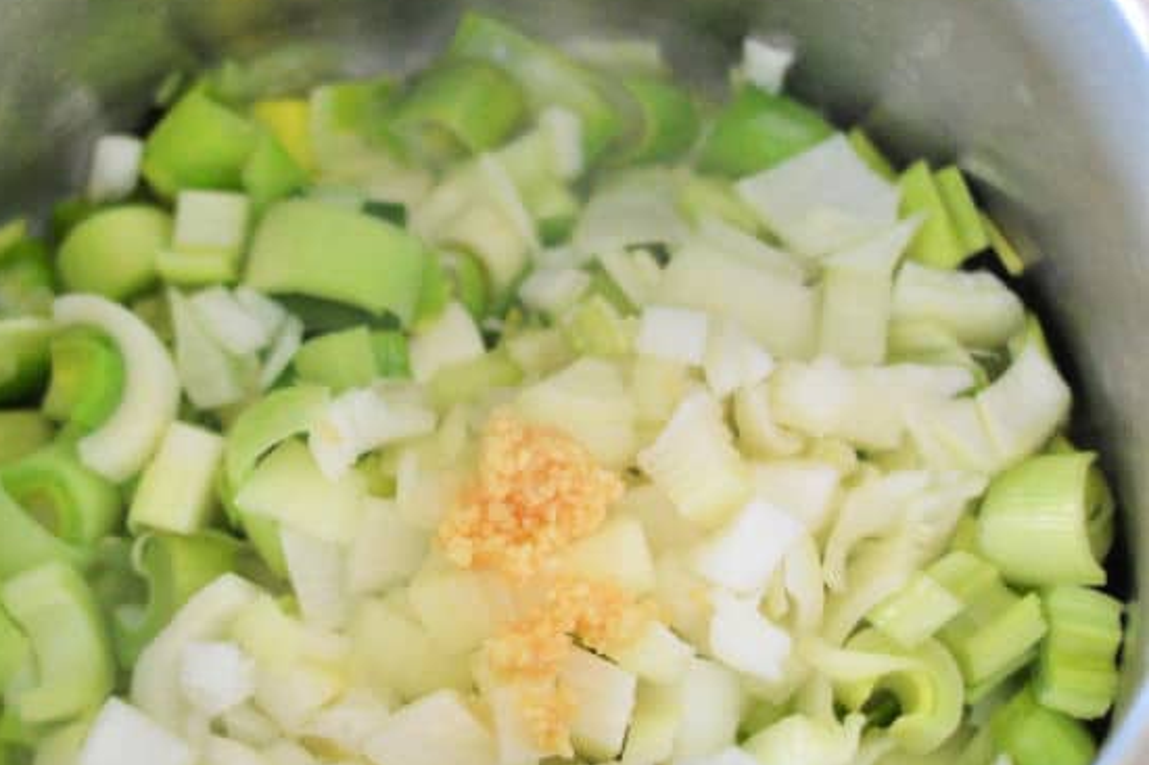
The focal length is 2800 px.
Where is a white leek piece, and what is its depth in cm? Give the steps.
Location: (138, 393)
Endpoints: (109, 297), (138, 469)
Apparent size = √((138 − 109)² + (469 − 297)²) = 174 px
True size ≈ 2.9 cm
Depth = focal length × true size ÷ apparent size = 2800 × 2.9 ÷ 174 = 46.7 cm
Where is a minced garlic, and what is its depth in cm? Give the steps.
Location: (527, 498)
Endpoints: (448, 557), (590, 452)
Apparent size = √((590 − 448)² + (557 − 452)²) = 177 px
True size ≈ 2.8 cm
Depth = focal length × true size ÷ apparent size = 2800 × 2.8 ÷ 177 = 44.3 cm
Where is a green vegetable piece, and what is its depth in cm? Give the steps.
Location: (339, 258)
Endpoints: (255, 237), (425, 281)
Apparent size = √((425 − 255)² + (281 − 237)²) = 176 px
True size ≈ 3.0 cm
Depth = focal length × true size ÷ apparent size = 2800 × 3.0 ÷ 176 = 47.7 cm
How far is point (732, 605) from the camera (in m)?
0.447
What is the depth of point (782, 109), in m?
0.484
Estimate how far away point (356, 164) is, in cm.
50.2
